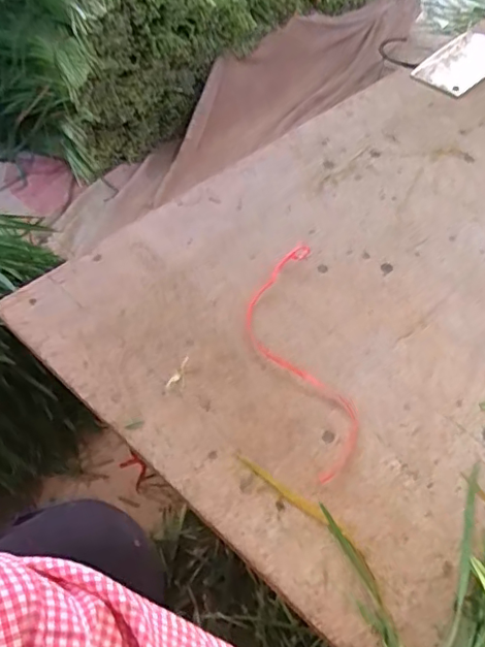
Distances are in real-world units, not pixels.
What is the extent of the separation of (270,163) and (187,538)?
50.6 cm

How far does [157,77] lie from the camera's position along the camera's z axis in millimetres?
1193

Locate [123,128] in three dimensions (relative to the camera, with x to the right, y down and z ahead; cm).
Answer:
(-24.8, -40.8, 124.7)

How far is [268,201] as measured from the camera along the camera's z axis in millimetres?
680

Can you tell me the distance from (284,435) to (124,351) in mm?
167

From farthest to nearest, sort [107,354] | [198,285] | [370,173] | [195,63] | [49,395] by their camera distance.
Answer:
[195,63] > [49,395] > [370,173] > [198,285] > [107,354]

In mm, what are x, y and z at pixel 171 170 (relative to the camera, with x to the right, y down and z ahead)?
(-152, -330, 1281)

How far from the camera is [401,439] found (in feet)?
1.596

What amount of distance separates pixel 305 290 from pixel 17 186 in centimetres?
88.1

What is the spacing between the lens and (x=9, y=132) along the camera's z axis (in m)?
1.261

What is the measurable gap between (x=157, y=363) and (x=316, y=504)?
19.0cm

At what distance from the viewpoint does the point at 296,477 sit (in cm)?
46.3

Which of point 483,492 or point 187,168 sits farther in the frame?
point 187,168

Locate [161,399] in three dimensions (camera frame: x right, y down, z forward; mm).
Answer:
(-70, 67, 510)

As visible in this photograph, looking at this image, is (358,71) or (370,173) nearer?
(370,173)

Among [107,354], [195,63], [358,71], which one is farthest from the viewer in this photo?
[358,71]

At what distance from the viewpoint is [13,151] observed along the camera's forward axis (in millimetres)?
1314

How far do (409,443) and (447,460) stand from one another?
0.034 metres

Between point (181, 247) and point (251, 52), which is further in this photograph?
point (251, 52)

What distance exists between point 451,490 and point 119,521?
0.850 feet

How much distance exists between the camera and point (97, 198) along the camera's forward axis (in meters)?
1.236

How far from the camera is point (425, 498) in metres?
0.454

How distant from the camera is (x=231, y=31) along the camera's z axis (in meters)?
1.222
